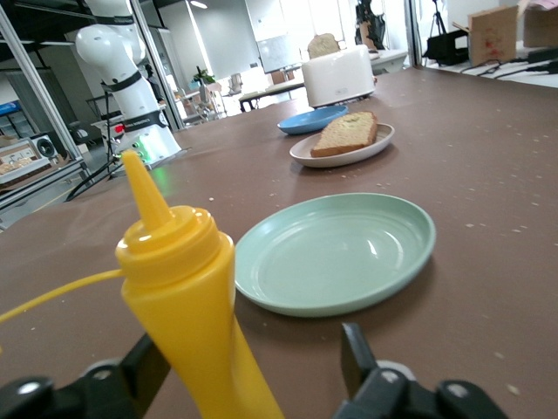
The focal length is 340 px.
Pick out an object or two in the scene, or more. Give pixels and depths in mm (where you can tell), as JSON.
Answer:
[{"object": "beige plate", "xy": [307, 154]}, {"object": "yellow squeeze bottle", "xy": [187, 297], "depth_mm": 108}, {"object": "mint-green plate", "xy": [336, 253], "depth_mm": 342}]

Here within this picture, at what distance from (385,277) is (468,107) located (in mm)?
584

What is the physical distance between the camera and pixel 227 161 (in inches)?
32.76

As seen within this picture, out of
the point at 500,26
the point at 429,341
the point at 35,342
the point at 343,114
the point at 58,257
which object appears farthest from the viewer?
the point at 500,26

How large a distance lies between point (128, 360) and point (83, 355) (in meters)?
0.248

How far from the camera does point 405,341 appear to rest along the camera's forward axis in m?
0.231

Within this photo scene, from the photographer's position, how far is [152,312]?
0.109 m

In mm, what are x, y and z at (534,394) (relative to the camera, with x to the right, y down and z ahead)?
(135, 98, 179)

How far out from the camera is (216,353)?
12.4cm

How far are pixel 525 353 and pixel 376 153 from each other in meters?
0.423

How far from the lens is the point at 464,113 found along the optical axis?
67.2cm

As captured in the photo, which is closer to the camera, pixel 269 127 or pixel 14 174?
pixel 269 127

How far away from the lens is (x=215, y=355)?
125 mm

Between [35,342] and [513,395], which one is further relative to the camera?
[35,342]

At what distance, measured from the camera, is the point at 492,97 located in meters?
0.730

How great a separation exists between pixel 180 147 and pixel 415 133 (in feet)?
2.551

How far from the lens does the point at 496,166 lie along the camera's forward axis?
16.99 inches

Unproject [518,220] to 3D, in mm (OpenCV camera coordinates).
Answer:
(225, 9, 318)
